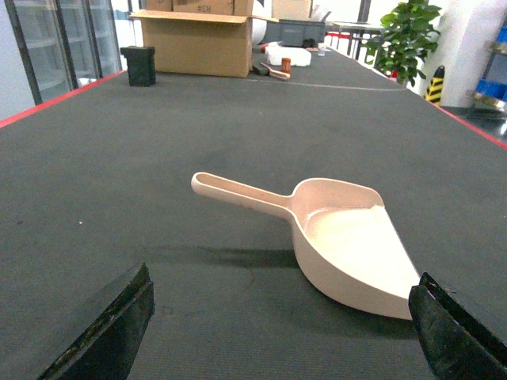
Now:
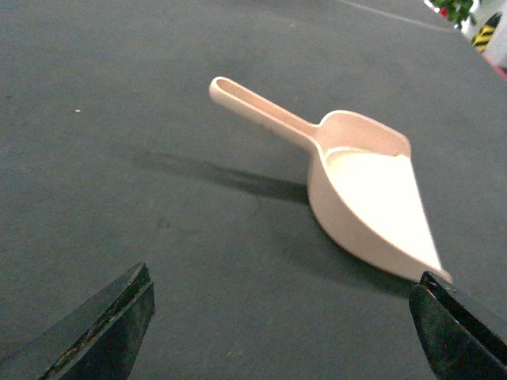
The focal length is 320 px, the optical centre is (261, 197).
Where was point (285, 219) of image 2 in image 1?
[278, 285]
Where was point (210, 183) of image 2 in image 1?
[205, 265]
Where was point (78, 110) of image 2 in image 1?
[80, 222]
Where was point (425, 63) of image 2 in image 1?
[384, 121]
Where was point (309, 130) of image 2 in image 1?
[283, 201]
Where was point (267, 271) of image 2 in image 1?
[268, 337]
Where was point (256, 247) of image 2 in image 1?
[255, 316]
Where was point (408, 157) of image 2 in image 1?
[382, 206]
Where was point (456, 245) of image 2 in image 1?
[444, 279]
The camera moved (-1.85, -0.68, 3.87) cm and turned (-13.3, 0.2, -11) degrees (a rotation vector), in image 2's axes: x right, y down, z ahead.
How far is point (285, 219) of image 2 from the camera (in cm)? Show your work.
Same point in image 1: (278, 285)
Lens distortion: small
Corrected for the turn = (278, 285) rotated by (13.3, -0.2, 11) degrees = (267, 210)
Disparity in x = 267 − 285 = -18 px
Pixels from centre = 267 − 261 = 6 px
Depth = (focal length × move right − pixels from centre × move ahead) ÷ disparity = (320 × (-1.85) − 6 × 3.87) ÷ (-18) = (-592 − 23.22) ÷ (-18) = -615.22 ÷ (-18) = 34.2 cm
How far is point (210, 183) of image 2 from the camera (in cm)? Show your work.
Same point in image 1: (205, 265)
Lens distortion: small
Corrected for the turn = (205, 265) rotated by (13.3, -0.2, 11) degrees = (200, 178)
Disparity in x = 200 − 210 = -10 px
Pixels from centre = 200 − 261 = -61 px
Depth = (focal length × move right − pixels from centre × move ahead) ÷ disparity = (320 × (-1.85) − (-61) × 3.87) ÷ (-10) = (-592 − (-236.07)) ÷ (-10) = -355.93 ÷ (-10) = 35.6 cm
